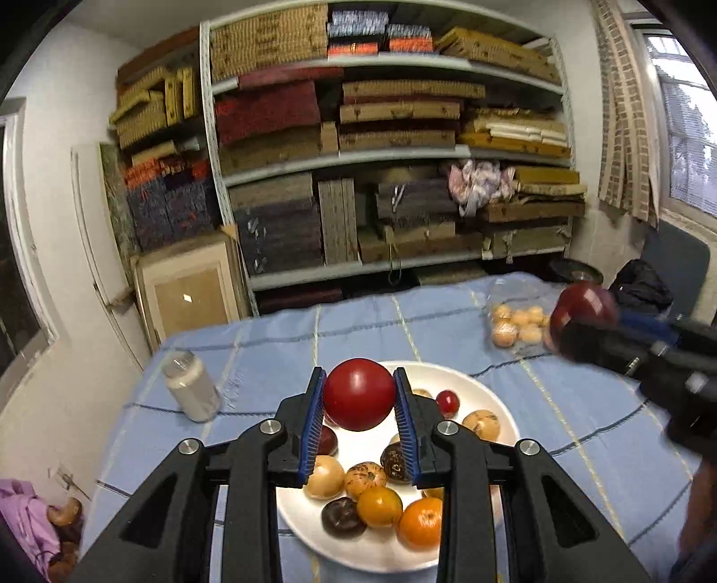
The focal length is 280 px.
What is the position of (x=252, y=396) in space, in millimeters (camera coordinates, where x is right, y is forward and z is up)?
(-159, 368, -134)

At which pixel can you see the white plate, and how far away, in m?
(475, 395), 0.296 m

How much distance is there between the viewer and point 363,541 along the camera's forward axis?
7.04 inches

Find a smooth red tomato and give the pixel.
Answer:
[360,393]

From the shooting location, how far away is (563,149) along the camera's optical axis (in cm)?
102.2

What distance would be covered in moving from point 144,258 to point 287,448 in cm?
149.1

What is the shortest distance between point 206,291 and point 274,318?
796 millimetres

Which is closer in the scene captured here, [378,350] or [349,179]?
[378,350]

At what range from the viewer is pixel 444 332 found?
0.453m

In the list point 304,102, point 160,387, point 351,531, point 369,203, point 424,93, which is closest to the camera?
point 351,531

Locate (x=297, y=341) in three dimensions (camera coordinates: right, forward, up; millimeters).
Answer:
(-110, 476, -63)

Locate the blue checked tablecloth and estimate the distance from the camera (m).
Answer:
[560, 417], 0.261 m

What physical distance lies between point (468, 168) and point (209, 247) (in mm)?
1262

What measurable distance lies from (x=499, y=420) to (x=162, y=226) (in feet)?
5.165

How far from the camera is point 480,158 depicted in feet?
3.714

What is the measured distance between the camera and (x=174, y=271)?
1.091 metres

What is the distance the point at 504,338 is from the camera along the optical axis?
1.276 feet

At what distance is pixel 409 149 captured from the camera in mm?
1070

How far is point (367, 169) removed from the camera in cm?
117.4

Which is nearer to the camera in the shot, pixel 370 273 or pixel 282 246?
pixel 282 246

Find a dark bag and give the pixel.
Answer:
(641, 287)
